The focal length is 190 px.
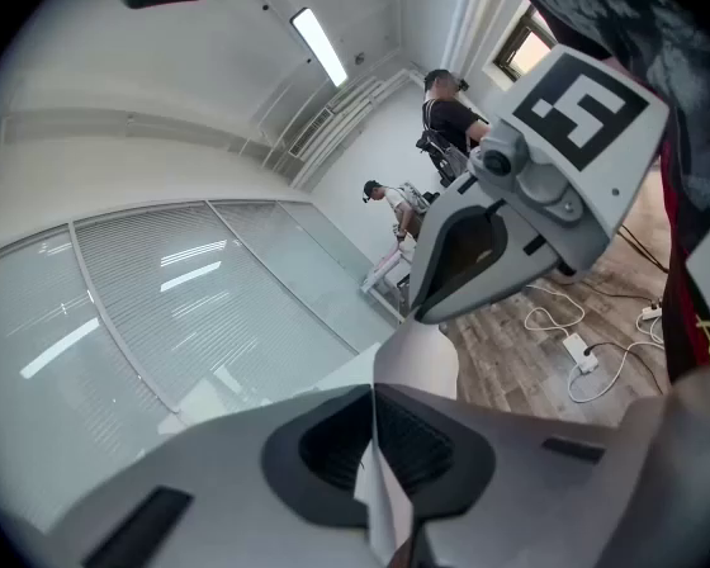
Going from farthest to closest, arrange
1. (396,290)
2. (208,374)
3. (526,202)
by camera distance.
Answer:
(396,290) > (208,374) > (526,202)

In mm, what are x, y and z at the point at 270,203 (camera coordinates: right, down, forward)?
(-966, -923, 2048)

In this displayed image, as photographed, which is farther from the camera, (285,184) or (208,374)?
(285,184)

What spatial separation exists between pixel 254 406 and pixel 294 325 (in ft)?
1.875

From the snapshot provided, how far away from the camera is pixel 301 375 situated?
1.006 metres

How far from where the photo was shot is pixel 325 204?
3178mm

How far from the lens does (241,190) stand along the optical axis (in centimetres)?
172.7

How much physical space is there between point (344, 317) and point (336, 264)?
0.798 meters

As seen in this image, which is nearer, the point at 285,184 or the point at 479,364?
the point at 479,364

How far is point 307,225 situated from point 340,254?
0.562 meters

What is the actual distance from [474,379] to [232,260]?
168.4 cm

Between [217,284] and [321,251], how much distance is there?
4.315 feet

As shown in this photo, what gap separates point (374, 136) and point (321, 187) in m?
1.244

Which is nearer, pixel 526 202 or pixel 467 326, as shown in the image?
pixel 526 202

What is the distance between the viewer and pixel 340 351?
53.51 inches

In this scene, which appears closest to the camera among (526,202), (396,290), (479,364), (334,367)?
(526,202)

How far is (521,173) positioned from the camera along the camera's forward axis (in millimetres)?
85

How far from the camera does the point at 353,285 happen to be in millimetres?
2172

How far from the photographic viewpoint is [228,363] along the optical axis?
2.533 feet

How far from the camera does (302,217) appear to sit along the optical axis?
2.412 m

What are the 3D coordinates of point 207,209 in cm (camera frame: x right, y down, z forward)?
(-112.6, -57.3, 124.1)

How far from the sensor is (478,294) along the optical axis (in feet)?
0.334

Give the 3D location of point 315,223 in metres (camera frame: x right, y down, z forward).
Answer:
(-0.551, -0.828, 2.578)
